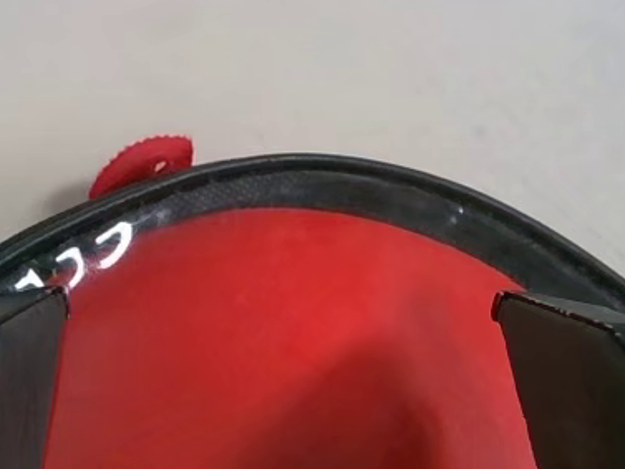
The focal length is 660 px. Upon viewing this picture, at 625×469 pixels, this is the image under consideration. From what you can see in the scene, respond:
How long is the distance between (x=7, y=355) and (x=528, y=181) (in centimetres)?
16.3

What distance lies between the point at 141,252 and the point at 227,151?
2.13 inches

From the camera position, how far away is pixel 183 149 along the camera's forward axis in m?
0.145

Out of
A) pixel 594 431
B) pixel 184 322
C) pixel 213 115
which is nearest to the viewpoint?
pixel 594 431

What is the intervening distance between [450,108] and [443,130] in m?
0.012

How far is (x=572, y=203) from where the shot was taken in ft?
0.654

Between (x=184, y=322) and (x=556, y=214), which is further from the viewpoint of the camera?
(x=556, y=214)

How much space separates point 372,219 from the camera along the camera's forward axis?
0.484 feet

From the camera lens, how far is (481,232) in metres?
0.155

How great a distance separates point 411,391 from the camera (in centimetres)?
12.3

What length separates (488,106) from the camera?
0.216m

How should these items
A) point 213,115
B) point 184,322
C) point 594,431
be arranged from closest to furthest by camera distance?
1. point 594,431
2. point 184,322
3. point 213,115

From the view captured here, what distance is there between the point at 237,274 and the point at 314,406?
29 mm

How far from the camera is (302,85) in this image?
195 mm

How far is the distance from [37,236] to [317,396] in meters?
0.057

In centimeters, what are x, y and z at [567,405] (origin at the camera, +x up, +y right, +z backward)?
(-2.2, 3.2, -8.7)

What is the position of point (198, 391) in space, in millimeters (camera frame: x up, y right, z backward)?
(-27, -20, -112)

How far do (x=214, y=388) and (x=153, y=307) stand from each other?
0.063 feet

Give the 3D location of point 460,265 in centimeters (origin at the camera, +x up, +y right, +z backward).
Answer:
(-0.7, 3.1, -14.7)

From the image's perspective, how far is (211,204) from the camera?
0.443 feet

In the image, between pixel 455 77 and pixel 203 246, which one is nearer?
pixel 203 246

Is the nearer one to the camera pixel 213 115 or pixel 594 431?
pixel 594 431

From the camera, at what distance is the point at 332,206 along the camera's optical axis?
147 millimetres
